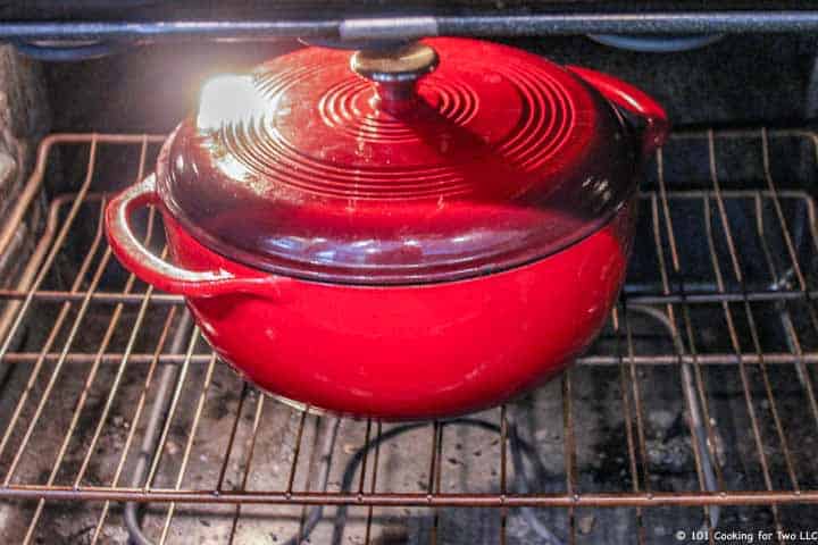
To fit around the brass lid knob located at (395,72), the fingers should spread 0.05 metres.
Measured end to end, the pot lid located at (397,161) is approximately 0.26 metres.
